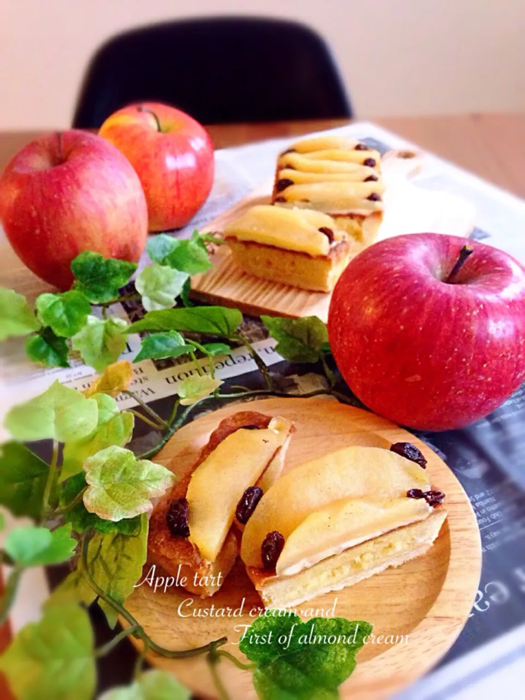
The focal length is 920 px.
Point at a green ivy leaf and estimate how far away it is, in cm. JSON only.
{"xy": [192, 320], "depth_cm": 46.5}
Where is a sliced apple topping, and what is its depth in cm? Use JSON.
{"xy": [327, 490], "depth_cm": 37.6}
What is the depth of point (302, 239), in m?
0.532
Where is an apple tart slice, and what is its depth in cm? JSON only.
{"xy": [340, 523], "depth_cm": 36.7}
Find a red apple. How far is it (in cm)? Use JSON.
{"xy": [164, 159], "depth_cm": 57.7}
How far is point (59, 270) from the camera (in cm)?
51.2
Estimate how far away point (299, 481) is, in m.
0.378
